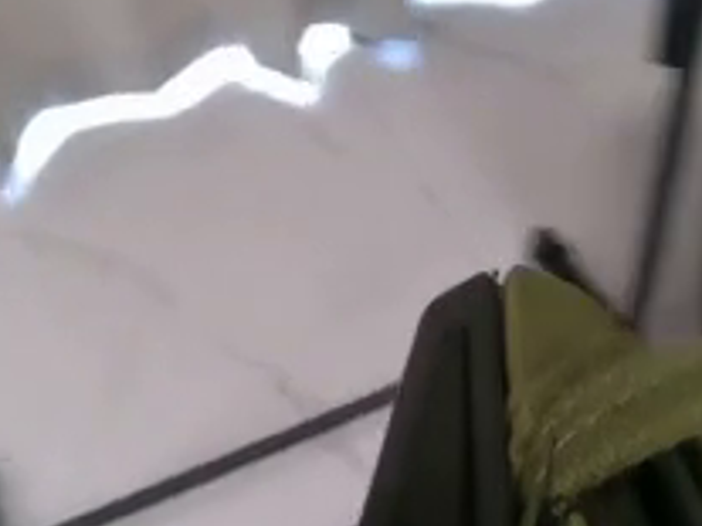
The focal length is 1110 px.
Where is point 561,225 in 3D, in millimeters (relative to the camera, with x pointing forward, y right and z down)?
(1382, 268, -46)

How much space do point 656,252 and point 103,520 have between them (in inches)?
24.78

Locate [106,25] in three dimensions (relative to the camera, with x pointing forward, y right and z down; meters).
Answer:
(1.454, -0.308, -0.302)

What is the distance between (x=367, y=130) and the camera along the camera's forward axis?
151.1 cm

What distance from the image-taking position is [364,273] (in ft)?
4.448

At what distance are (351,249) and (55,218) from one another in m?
0.384

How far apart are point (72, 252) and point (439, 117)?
519 mm

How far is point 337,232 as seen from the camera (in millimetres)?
1399

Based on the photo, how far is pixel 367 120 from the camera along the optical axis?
5.004 ft

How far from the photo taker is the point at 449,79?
5.144ft

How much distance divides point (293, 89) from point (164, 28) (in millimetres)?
193

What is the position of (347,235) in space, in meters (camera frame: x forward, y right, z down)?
(1.393, 0.000, -0.032)

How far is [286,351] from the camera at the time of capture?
1.288 meters

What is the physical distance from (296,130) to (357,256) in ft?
0.780

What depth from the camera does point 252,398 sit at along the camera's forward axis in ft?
4.097

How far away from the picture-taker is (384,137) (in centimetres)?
150.0

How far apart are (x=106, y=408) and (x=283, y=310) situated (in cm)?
23.4

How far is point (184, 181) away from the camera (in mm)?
1467
